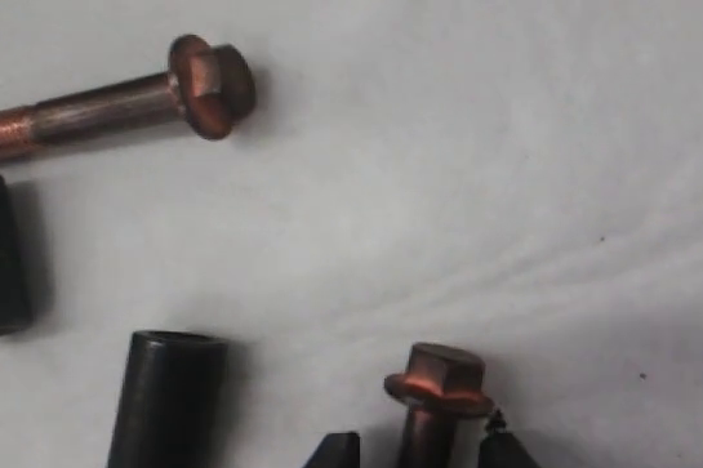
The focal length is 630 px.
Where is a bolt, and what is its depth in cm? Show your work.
Pixel: (208, 84)
Edge pixels: (36, 103), (253, 82)
Size in pixels = √((253 - 36)² + (103 - 82)²) = 218 px
True size ≈ 4.5 cm
Distance = focal length · true size / size in pixels = 630 · 4.5 / 218 = 13.0 cm
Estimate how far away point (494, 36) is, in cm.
13.0
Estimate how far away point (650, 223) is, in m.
0.123
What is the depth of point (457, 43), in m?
0.131
